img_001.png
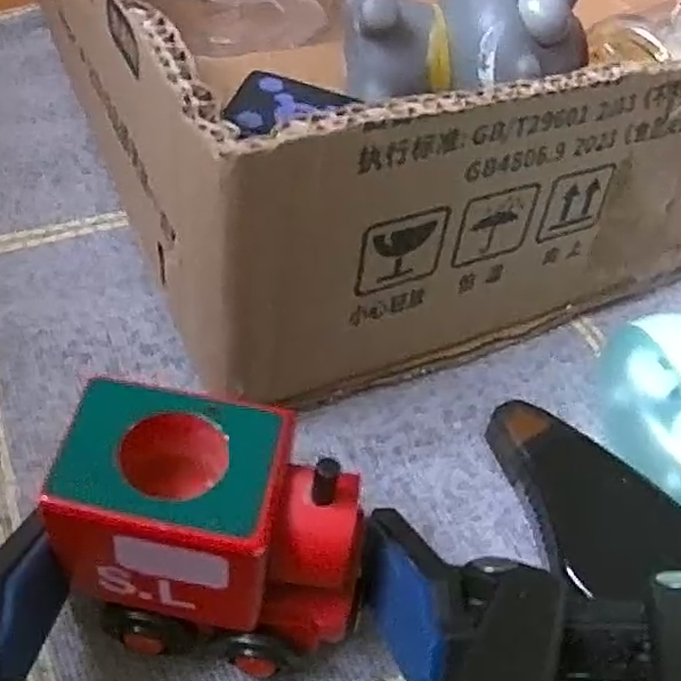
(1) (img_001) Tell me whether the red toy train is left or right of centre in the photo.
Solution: Left
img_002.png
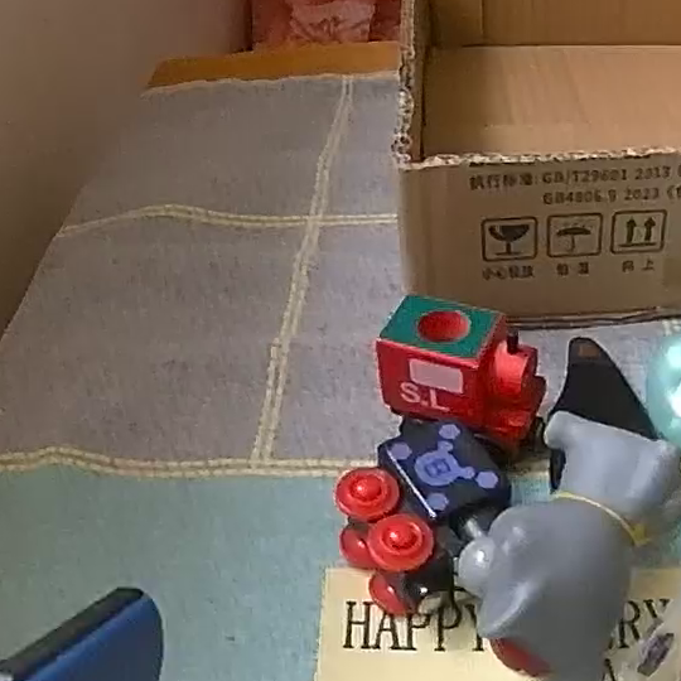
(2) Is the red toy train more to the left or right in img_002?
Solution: Right
